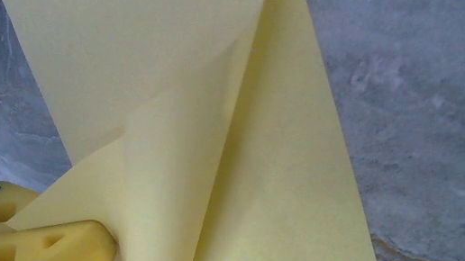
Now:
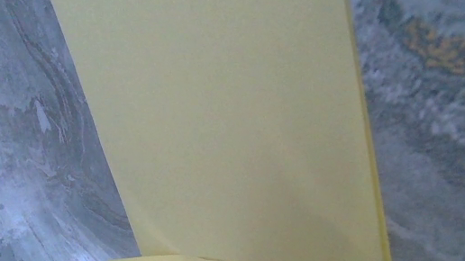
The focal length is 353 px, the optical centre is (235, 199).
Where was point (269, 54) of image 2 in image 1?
out of view
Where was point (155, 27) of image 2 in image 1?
out of view
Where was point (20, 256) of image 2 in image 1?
out of view
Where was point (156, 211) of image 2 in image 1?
[101, 84]
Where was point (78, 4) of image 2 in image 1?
out of view
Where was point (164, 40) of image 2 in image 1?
out of view
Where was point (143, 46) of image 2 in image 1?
out of view
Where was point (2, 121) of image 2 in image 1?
out of view
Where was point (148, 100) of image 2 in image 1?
out of view
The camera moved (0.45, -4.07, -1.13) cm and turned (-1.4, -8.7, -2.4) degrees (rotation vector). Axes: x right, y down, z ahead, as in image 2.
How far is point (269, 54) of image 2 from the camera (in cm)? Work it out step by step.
Match in image 1: out of view, so can't triangulate
Depth ≈ 6.0 cm
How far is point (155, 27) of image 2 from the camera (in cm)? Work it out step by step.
Match in image 1: out of view, so can't triangulate
Depth ≈ 8.3 cm
